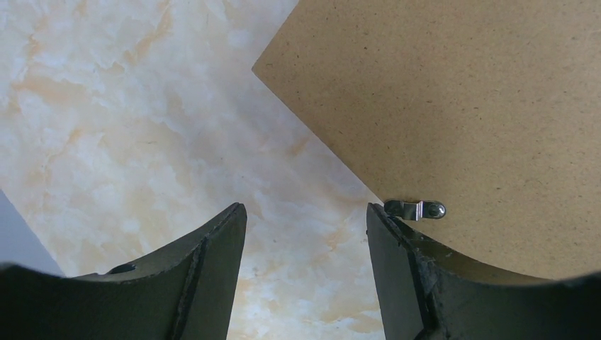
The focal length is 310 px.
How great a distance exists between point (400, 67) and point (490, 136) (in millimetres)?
72

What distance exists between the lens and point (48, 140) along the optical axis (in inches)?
9.76

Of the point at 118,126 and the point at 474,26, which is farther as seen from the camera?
the point at 118,126

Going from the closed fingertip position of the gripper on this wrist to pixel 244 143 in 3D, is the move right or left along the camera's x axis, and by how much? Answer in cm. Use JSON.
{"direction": "left", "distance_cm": 4.4}

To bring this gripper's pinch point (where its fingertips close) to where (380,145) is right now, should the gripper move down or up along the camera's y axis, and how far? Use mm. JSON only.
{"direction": "up", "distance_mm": 36}

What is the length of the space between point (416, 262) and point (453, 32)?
15.9 centimetres

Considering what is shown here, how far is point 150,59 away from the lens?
0.22m

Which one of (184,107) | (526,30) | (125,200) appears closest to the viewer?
(526,30)

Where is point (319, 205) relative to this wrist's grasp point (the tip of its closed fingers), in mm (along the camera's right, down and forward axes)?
(10, 6, 71)

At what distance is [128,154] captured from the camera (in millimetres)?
238

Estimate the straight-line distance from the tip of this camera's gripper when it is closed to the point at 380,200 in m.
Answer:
0.08

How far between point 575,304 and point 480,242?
0.19 meters

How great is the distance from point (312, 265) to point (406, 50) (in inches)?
6.40

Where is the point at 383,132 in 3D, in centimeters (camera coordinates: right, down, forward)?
(5.1, -2.5, 20.2)

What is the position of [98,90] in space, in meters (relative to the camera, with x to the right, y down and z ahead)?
(-0.158, -0.061, 0.232)

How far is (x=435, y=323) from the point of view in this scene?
0.232ft

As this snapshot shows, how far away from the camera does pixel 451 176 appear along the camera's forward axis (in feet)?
0.66

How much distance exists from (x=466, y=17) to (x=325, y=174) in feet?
0.43

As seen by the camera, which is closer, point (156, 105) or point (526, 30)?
point (526, 30)

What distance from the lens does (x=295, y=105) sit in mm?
209

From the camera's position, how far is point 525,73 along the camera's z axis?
181mm

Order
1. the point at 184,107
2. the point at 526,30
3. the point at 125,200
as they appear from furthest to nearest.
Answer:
the point at 125,200
the point at 184,107
the point at 526,30

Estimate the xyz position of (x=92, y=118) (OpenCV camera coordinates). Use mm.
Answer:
(-167, -40, 237)

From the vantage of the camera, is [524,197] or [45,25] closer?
[524,197]

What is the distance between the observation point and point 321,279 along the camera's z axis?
0.757 feet

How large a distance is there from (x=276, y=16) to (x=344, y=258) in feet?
0.57

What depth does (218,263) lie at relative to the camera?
0.333 ft
